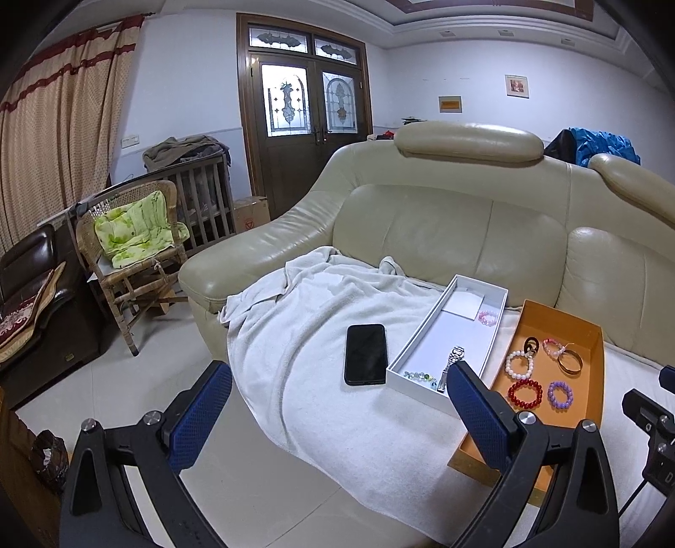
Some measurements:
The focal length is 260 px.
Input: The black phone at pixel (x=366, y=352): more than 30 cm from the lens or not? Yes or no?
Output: Yes.
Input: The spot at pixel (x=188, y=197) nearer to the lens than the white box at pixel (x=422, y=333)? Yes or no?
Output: No.
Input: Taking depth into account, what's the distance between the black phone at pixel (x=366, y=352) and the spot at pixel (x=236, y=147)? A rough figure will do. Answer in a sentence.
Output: The estimated distance from the spot at pixel (x=236, y=147) to the black phone at pixel (x=366, y=352) is 256 cm.
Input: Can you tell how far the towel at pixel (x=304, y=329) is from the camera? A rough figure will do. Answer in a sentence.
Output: Along the camera's viewing axis, the towel at pixel (x=304, y=329) is 49 cm out.
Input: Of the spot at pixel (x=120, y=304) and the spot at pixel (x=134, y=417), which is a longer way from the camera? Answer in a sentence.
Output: Checking the spot at pixel (x=120, y=304) against the spot at pixel (x=134, y=417), the farther from the camera turns out to be the spot at pixel (x=120, y=304).
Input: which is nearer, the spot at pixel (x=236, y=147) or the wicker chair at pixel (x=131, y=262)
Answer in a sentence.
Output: The spot at pixel (x=236, y=147) and the wicker chair at pixel (x=131, y=262) differ in depth, and the closer of them is the wicker chair at pixel (x=131, y=262).
